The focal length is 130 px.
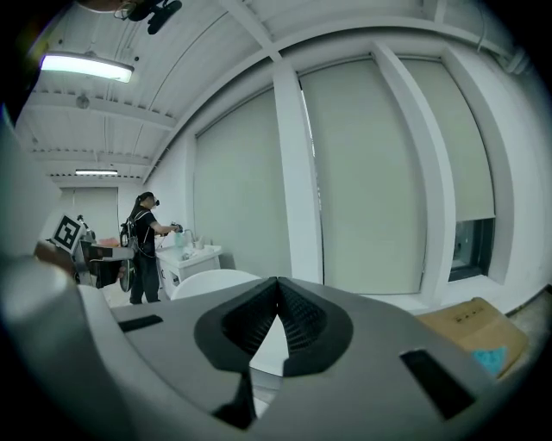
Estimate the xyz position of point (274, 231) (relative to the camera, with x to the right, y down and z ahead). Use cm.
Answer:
(-2.5, 14.1, 121.3)

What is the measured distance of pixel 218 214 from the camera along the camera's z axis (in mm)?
1562

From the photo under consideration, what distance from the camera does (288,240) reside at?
3.782ft

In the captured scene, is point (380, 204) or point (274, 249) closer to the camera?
point (380, 204)

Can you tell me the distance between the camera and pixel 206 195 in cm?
167.5

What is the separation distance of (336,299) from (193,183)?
2.335m

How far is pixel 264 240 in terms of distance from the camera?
1.270 m

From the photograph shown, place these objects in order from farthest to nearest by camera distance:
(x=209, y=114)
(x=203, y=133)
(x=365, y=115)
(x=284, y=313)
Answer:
(x=203, y=133), (x=209, y=114), (x=365, y=115), (x=284, y=313)

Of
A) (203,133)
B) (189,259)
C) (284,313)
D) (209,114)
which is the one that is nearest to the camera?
(284,313)

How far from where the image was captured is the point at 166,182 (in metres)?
2.147

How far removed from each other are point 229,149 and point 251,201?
757 mm

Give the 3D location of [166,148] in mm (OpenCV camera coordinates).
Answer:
(-2449, -1493, 2148)

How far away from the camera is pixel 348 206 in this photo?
89.1cm

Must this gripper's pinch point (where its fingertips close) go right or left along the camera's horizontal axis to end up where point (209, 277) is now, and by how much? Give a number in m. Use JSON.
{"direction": "left", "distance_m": 0.579}

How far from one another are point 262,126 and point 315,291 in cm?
153.9

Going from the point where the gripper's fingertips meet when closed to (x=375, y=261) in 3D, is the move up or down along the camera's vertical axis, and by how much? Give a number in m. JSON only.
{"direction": "down", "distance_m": 0.283}

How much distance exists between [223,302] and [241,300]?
1.0cm

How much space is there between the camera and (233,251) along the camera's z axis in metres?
1.473

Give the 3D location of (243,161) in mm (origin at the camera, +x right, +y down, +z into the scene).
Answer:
(-373, -607, 1352)

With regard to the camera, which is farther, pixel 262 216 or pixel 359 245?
pixel 262 216

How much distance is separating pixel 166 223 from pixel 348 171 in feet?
10.121

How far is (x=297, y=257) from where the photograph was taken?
0.940 m

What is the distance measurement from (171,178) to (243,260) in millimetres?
2118

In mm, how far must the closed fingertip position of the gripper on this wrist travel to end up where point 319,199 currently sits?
942

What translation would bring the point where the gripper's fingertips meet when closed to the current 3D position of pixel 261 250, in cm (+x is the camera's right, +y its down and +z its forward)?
(-15.2, 29.2, 118.2)

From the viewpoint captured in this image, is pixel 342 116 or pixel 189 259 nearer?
pixel 342 116

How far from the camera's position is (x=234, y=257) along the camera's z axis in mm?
1472
